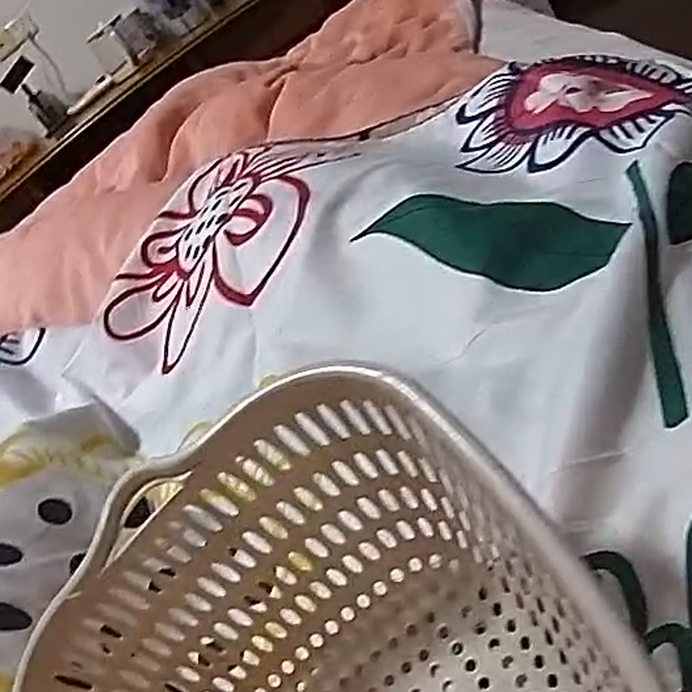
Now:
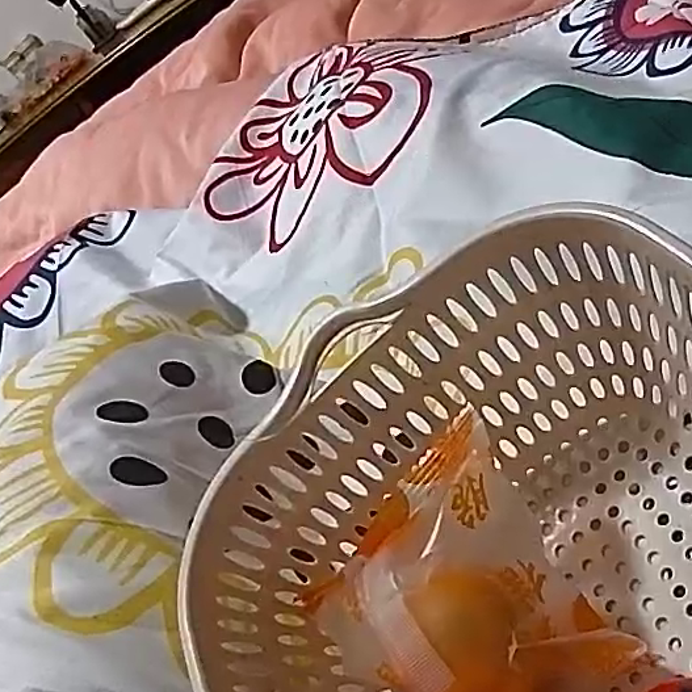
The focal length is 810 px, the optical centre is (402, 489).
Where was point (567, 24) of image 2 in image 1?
[463, 115]
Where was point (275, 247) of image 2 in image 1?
[166, 368]
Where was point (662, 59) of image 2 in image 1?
[542, 153]
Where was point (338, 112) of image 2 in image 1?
[224, 227]
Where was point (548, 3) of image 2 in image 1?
[451, 90]
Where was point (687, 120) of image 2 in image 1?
[549, 223]
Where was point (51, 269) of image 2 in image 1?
out of view
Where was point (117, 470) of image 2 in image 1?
out of view
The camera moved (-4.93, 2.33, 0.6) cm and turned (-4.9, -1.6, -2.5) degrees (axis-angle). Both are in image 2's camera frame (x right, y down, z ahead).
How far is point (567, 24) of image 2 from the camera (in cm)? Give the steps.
In image 1: (463, 115)
Lens distortion: too large to triangulate
Estimated depth ~ 51.2 cm
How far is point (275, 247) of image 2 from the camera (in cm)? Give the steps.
In image 1: (166, 368)
Lens distortion: too large to triangulate
Estimated depth ~ 44.6 cm
